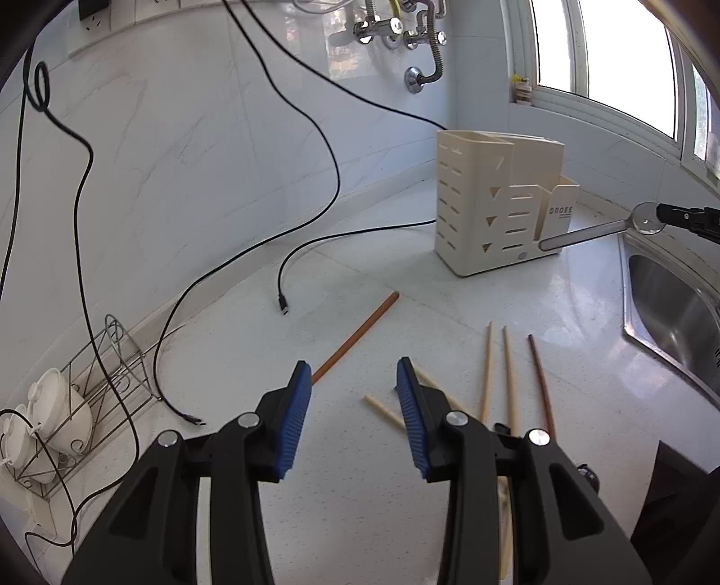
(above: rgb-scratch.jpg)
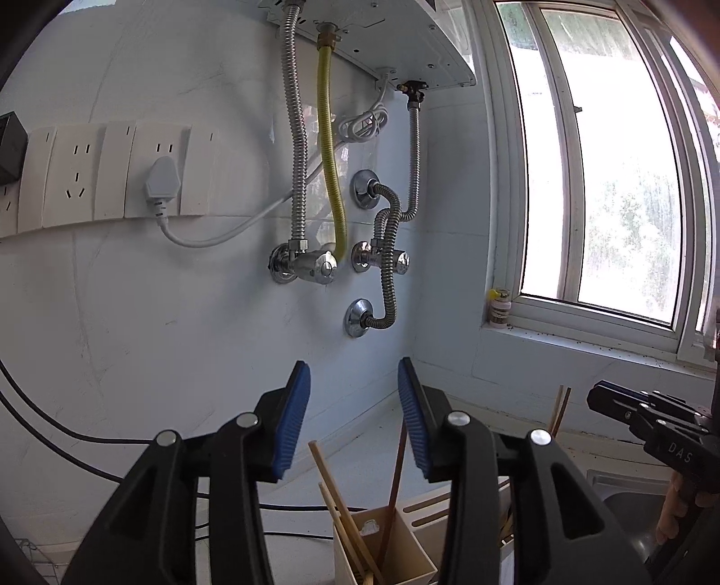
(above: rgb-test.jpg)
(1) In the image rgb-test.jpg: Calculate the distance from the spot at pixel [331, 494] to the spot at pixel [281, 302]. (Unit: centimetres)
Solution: The vector from the spot at pixel [331, 494] to the spot at pixel [281, 302] has a length of 22.8 cm.
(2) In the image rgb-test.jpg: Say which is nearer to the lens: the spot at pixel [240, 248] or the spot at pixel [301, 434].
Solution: Of the spot at pixel [240, 248] and the spot at pixel [301, 434], nearest the camera position is the spot at pixel [240, 248].
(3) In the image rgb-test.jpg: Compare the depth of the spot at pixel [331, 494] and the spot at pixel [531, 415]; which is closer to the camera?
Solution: Looking at the spot at pixel [331, 494] and the spot at pixel [531, 415], the camera sits closer to the spot at pixel [331, 494].
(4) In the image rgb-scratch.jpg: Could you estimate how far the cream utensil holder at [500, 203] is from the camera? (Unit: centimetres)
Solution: The photo places the cream utensil holder at [500, 203] at a depth of 26.2 cm.
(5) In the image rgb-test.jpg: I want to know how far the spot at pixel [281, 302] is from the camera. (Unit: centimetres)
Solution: The estimated depth of the spot at pixel [281, 302] from the camera is 33.1 cm.
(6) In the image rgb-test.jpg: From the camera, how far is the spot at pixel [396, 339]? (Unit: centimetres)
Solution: The photo places the spot at pixel [396, 339] at a depth of 56.7 cm.
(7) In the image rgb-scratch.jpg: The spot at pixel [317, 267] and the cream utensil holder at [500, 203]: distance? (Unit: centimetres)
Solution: The vector from the spot at pixel [317, 267] to the cream utensil holder at [500, 203] has a length of 25.1 cm.
